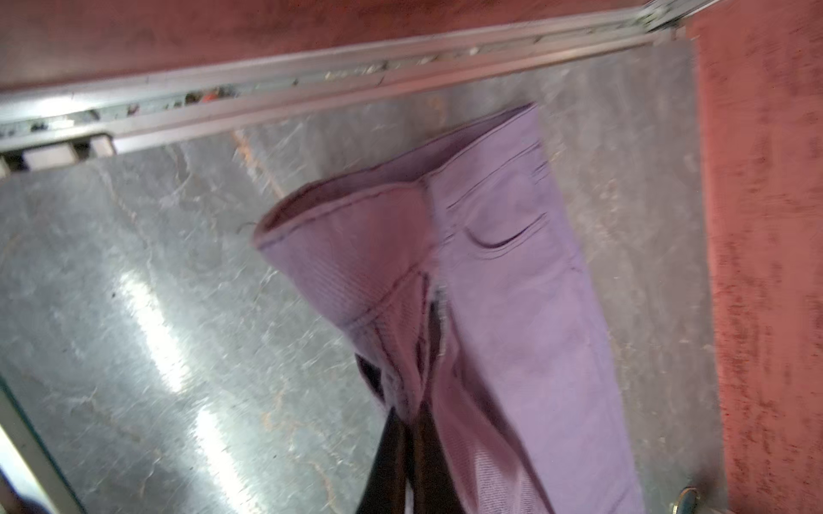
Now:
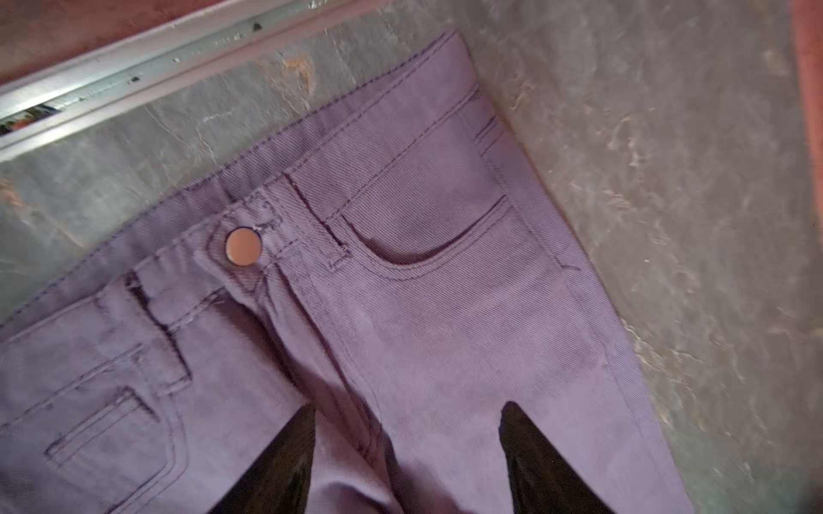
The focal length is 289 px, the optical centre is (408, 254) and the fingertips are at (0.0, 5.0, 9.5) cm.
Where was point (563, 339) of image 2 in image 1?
[567, 320]
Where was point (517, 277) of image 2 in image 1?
[545, 271]
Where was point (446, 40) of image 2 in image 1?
[531, 108]
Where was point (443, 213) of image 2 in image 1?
[509, 218]
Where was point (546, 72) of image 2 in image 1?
[572, 141]
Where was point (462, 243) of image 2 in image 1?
[517, 241]
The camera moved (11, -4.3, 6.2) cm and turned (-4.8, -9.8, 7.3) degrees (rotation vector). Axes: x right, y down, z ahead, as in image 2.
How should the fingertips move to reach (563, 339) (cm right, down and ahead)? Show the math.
Match in image 1: (567, 320)
Lens distortion: small
With the camera's turn undone = (567, 320) rotated by (4.8, 9.8, -7.3) degrees = (643, 275)
Disparity in x = 643 - 563 = 80 px
Pixels from centre = 643 - 408 = 235 px
Depth = (focal length × move right - pixels from centre × move ahead) / disparity = (289 × 11 - 235 × 6.2) / 80 = (3179 - 1457) / 80 = 1722 / 80 = 21.5 cm
Right of the camera ≈ 11.5 cm
Down from the camera ≈ 5.9 cm
From the fingertips = (right, down, depth) - fingertips = (11.5, 5.9, 21.5) - (0.0, 5.0, 9.5) = (11.5, 0.9, 12.0) cm
Would closing now pinch that exact spot? no
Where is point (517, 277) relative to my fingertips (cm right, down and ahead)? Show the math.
Match in image 1: (545, 271)
Lens distortion: small
With the camera's turn undone = (545, 271) rotated by (4.8, 9.8, -7.3) degrees = (611, 224)
Disparity in x = 611 - 517 = 94 px
Pixels from centre = 611 - 408 = 203 px
Depth = (focal length × move right - pixels from centre × move ahead) / disparity = (289 × 11 - 203 × 6.2) / 94 = (3179 - 1258.6) / 94 = 1920.4 / 94 = 20.4 cm
Right of the camera = (x - centre x) × depth / focal length = (517 - 408) × 20.4 / 289 = 7.7 cm
Down from the camera = (y - centre y) × depth / focal length = (277 - 254) × 20.4 / 289 = 1.6 cm
From the fingertips = (right, down, depth) - fingertips = (7.7, 1.6, 20.4) - (0.0, 5.0, 9.5) = (7.7, -3.4, 10.9) cm
Would closing now pinch that exact spot? no
